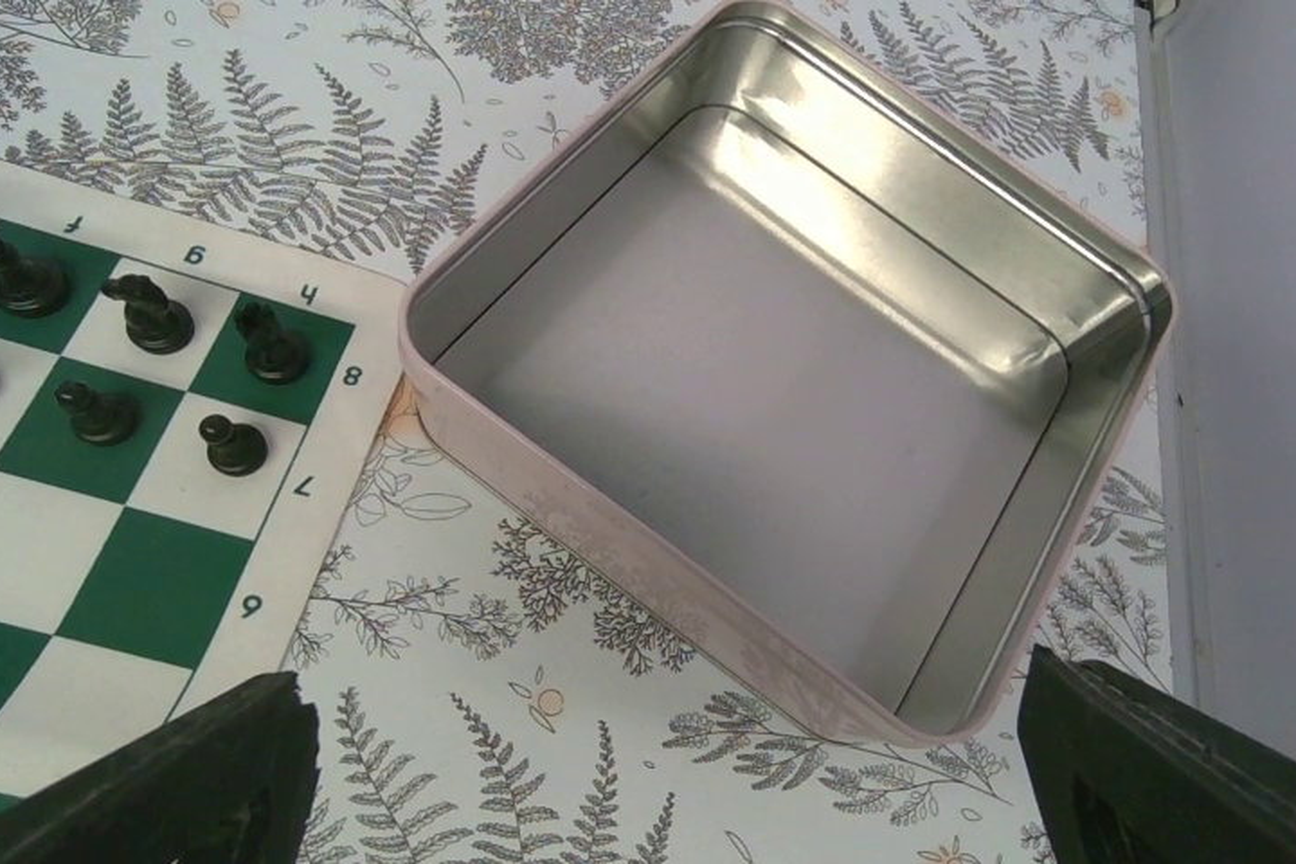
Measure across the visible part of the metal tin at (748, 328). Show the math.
Physical size ≈ 18.6 cm
Edges: (532, 173), (1063, 555)
Size in the image = √((1063 − 532)² + (555 − 173)²) = 654 px
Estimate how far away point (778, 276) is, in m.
0.289
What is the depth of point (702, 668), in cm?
23.3
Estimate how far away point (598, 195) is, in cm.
27.7
